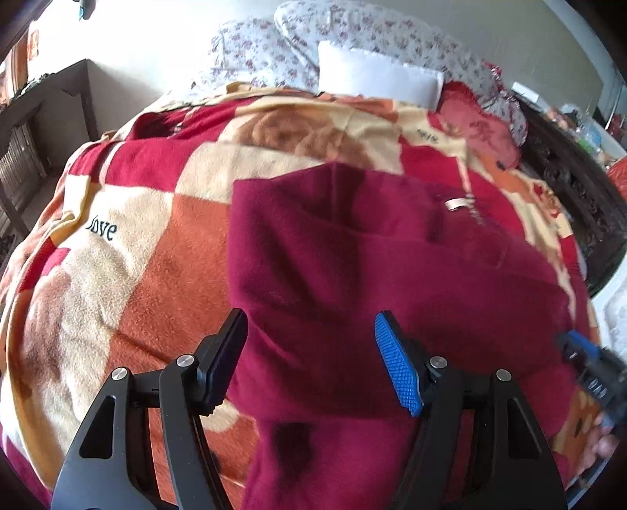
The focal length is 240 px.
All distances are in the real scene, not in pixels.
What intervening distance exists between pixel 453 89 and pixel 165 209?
94.1 cm

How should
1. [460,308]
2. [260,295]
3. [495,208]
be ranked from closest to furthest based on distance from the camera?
[260,295] → [460,308] → [495,208]

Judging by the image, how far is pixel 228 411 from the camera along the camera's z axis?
128 mm

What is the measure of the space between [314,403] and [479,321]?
14.0 centimetres

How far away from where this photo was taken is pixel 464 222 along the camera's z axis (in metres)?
0.198

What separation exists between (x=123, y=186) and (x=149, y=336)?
0.168 meters

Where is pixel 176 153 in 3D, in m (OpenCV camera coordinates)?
(-0.134, -0.103, 0.201)

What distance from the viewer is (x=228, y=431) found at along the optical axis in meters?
0.120

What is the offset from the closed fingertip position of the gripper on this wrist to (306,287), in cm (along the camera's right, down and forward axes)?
(-0.2, -1.6, 1.0)

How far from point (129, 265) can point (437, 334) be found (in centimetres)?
24.4

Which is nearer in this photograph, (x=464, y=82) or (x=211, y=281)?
(x=211, y=281)

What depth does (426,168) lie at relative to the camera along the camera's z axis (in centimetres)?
33.7

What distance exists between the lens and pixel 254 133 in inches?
10.23

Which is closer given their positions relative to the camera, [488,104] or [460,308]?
[460,308]

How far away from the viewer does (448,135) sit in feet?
1.287

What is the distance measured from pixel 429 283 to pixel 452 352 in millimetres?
54

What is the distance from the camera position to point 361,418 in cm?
11.5

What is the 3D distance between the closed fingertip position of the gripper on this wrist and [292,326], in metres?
0.010

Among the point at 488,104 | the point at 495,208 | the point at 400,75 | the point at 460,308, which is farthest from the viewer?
the point at 488,104

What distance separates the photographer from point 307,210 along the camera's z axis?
0.163 metres

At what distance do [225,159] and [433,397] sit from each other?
229 millimetres

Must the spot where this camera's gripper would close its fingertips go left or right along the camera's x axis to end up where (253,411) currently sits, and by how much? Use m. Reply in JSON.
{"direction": "left", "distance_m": 0.031}

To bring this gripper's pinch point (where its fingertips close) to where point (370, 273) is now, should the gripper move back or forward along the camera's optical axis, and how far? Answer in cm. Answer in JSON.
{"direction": "forward", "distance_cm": 3.3}

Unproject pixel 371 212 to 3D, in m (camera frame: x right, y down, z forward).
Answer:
(0.050, -0.036, 0.191)

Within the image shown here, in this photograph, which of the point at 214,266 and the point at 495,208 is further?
the point at 495,208

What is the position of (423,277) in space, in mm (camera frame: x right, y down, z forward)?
(83, 16, 162)

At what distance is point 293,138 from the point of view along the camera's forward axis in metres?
0.271
